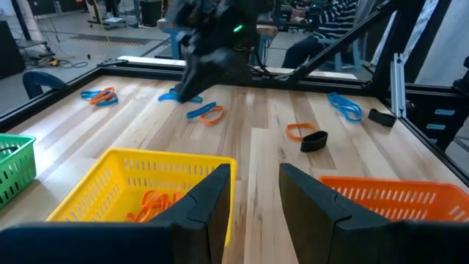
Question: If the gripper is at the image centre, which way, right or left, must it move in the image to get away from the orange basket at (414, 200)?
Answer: left

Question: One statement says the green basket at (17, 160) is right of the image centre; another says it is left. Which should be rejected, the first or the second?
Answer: the first

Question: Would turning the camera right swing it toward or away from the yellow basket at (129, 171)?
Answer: away from

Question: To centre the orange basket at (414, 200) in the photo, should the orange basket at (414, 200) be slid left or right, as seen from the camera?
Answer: left

